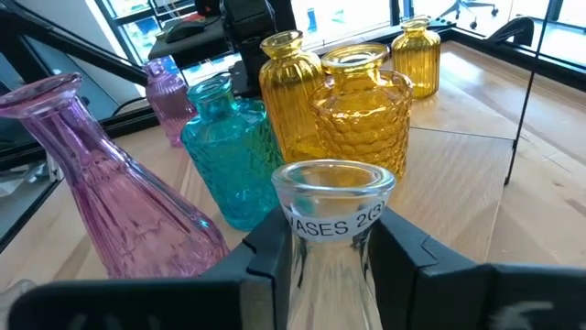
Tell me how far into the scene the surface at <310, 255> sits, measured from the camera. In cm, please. 8.3 centimetres
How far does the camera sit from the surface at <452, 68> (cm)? 46.5 centimetres
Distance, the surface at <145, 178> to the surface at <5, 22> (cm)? 50.9 centimetres
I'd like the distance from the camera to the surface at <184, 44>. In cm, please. 83.5 centimetres
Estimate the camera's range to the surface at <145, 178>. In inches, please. 6.1 inches
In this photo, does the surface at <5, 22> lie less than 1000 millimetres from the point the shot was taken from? yes
